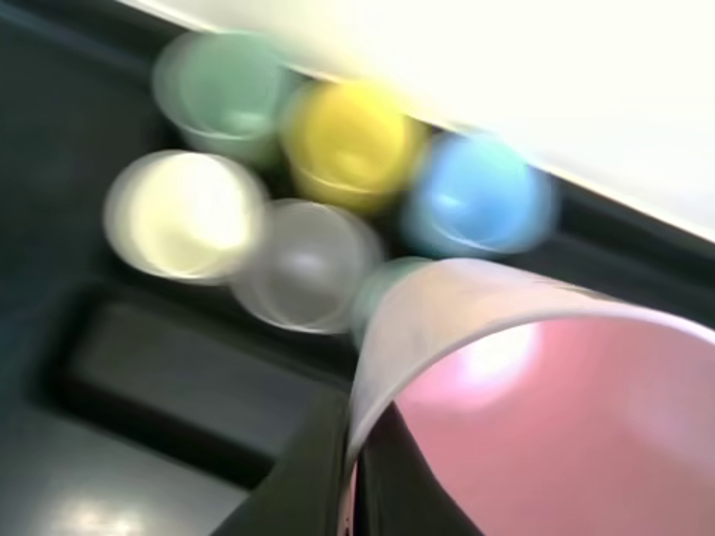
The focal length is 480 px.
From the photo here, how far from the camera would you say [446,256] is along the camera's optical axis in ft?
1.006

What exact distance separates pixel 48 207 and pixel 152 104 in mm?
112

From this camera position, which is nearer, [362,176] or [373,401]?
[373,401]

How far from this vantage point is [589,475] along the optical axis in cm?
12.0

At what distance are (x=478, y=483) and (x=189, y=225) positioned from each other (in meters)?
0.221

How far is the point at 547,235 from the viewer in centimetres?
37.5

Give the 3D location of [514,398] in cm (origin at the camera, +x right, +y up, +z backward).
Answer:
(4.5, -3.7, -14.1)

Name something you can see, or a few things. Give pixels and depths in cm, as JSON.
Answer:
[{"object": "held pink cup", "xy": [590, 417], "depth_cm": 12.4}]

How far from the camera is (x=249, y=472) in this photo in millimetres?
321

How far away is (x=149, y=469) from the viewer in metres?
0.312

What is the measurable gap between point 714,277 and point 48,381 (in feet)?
1.610

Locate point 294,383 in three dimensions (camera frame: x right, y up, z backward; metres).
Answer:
(-0.045, -0.081, -0.338)

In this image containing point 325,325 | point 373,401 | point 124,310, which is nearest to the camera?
point 373,401

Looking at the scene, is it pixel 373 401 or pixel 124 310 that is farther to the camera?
pixel 124 310

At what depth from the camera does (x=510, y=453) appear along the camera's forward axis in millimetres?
133

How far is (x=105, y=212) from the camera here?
34.8 centimetres

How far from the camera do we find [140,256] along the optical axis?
0.265 m

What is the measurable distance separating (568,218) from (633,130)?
0.244 ft
